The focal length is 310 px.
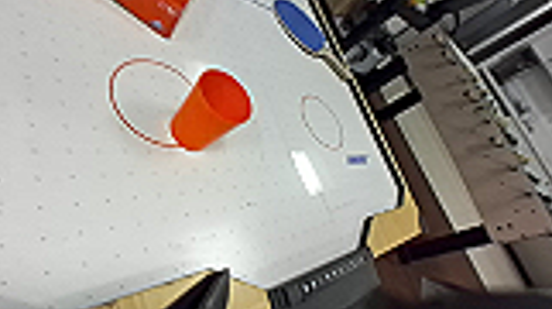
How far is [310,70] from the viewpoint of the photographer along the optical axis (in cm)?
71.1

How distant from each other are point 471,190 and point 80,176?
1.982m

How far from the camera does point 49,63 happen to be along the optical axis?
316mm

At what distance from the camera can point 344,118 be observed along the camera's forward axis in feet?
2.347

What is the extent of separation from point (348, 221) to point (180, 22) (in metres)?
0.428

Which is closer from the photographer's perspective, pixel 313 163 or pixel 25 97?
pixel 25 97

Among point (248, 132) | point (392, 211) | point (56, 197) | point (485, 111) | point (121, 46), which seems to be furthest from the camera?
point (485, 111)

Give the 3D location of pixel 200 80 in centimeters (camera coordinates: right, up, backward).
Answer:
(-8.6, 8.4, -35.2)

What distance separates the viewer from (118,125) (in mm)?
337

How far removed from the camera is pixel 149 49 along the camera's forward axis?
41.4cm

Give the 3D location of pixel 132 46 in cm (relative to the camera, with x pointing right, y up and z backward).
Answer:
(-18.5, 13.9, -39.7)

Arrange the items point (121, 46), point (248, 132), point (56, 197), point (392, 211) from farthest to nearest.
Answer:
point (392, 211) → point (248, 132) → point (121, 46) → point (56, 197)

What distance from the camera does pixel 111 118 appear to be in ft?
1.101

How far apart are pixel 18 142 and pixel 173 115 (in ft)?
0.527

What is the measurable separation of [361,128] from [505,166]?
4.599ft

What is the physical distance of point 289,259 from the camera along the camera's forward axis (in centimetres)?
41.6

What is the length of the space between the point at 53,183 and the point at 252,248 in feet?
0.720

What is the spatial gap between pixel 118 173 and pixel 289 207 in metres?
0.240

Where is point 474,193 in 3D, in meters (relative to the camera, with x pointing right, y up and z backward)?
(1.123, -0.223, -1.766)

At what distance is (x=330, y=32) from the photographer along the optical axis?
0.876 metres

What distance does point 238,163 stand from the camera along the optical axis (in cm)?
43.3

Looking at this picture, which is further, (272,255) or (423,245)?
(423,245)

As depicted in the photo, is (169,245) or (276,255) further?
(276,255)
